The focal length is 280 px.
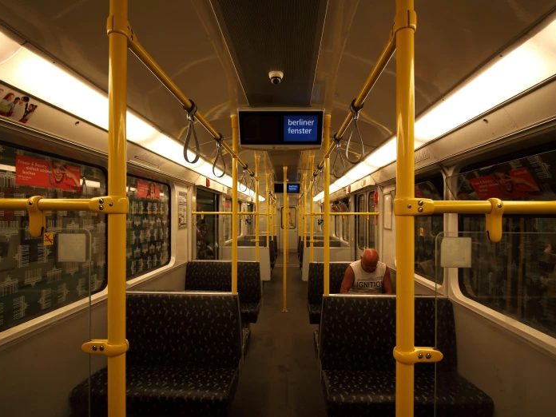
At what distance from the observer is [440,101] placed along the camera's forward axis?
6.94 ft

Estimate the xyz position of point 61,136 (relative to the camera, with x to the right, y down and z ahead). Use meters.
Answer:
(-1.50, -0.50, 1.96)

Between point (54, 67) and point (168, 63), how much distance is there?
2.23ft

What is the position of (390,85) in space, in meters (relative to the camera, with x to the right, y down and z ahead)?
(0.90, -0.99, 2.25)

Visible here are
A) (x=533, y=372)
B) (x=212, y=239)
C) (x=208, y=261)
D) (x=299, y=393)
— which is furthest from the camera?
(x=212, y=239)

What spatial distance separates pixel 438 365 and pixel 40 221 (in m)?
2.31

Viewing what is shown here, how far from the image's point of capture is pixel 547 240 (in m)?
1.55

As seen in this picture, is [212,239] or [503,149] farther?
[212,239]

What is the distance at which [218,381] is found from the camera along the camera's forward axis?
7.14 feet

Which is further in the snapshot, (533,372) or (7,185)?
(7,185)

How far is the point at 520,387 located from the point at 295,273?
273 inches

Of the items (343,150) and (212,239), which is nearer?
(343,150)

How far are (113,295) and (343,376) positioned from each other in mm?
2005

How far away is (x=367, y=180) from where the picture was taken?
16.5 feet

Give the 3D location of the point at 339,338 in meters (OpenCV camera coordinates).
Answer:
(0.51, 1.09, 2.36)

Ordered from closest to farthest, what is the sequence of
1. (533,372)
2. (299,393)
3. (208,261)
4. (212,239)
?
(533,372) → (299,393) → (208,261) → (212,239)

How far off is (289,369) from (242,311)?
3.13 ft

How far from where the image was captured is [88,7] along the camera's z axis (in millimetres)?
1421

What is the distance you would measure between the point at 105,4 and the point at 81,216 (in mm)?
1850

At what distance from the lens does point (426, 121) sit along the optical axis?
2.45 meters

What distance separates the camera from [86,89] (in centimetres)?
196

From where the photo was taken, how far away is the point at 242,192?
29.7 ft

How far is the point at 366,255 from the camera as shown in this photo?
10.9ft
